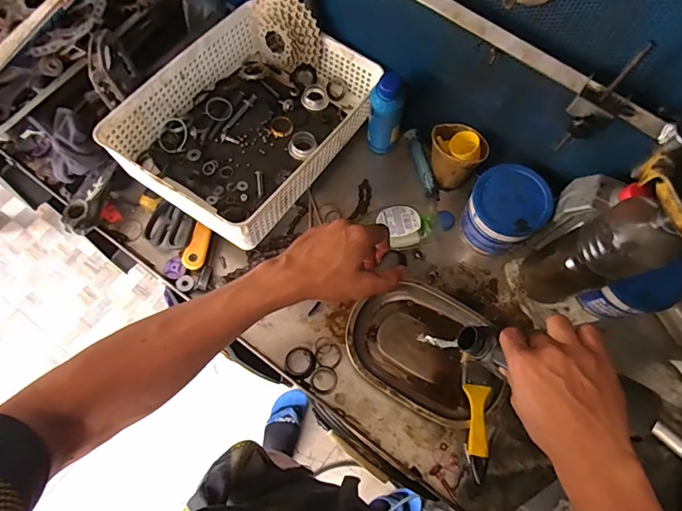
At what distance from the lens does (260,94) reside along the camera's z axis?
0.656 metres

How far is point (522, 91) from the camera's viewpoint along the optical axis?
0.505 metres

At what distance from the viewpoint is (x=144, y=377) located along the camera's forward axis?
379mm

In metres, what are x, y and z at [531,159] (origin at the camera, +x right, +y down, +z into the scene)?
(0.263, -0.133, 0.577)

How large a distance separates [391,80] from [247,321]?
356 mm

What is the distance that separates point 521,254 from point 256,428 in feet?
3.308

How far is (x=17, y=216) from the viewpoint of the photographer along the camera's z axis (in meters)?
1.556

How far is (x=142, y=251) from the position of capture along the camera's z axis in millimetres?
642

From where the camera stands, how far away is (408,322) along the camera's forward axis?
60.0 centimetres

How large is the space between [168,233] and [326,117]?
0.962ft

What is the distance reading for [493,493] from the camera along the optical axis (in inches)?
20.26

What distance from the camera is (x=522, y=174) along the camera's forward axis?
0.570 meters

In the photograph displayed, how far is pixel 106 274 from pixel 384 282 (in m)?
1.347

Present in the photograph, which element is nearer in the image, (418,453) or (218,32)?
(418,453)

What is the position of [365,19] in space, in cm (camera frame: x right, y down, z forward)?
(3.4, -31.5, 56.7)

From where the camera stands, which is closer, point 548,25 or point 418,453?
point 548,25

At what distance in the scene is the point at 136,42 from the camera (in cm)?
69.9

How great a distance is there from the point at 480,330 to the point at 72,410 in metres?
0.395

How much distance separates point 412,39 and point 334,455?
1179 millimetres

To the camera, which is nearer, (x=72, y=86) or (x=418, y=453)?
(x=418, y=453)

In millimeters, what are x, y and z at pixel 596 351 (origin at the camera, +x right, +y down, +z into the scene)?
(225, 84, 367)

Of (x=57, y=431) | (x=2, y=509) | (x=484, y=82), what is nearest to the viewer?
(x=2, y=509)

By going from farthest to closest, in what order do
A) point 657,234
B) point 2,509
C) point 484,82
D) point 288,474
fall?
1. point 288,474
2. point 484,82
3. point 657,234
4. point 2,509
